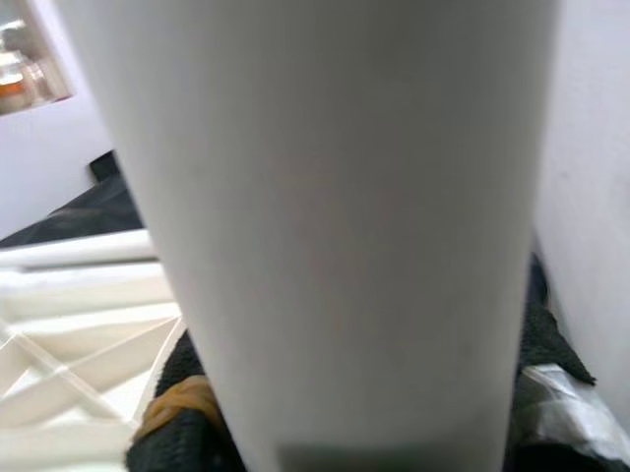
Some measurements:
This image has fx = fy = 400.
Query: How far is pixel <414, 87> from the leg at <335, 226> (cm)?
Result: 1.7 cm
Query: Which lies at a shorter distance from the camera: pixel <627, 172> or pixel <145, 448>?
Result: pixel <145, 448>
Query: Camera distance of the leg at <335, 226> (cm)?
Result: 4.6 cm
Query: Measure pixel <498, 147> to pixel <62, 334>, straight line. Answer in cm.
Result: 43.8 cm
Query: Which is farther from the spot the photo was taken from, pixel <273, 168> or pixel <62, 334>?
Result: pixel <62, 334>
Query: How much is the distance from pixel <145, 448> to pixel <627, 172> (cm)?
Result: 30.8 cm
Query: At what distance from the camera does pixel <498, 147> appear (cm)?
Result: 4.5 cm
